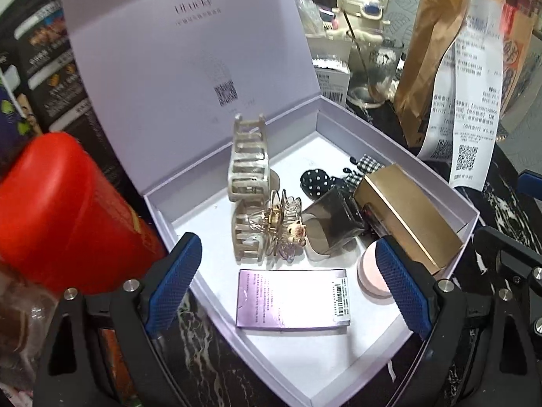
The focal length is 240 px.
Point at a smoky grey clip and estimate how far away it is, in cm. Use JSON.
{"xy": [249, 184], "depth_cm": 19.4}
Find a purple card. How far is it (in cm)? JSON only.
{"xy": [291, 297], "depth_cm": 17.0}
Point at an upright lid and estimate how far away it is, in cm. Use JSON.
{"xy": [179, 35], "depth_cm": 16.3}
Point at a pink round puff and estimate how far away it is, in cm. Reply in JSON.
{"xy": [373, 276], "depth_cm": 17.4}
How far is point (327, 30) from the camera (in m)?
0.367
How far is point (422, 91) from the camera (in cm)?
24.3
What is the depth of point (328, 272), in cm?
18.3
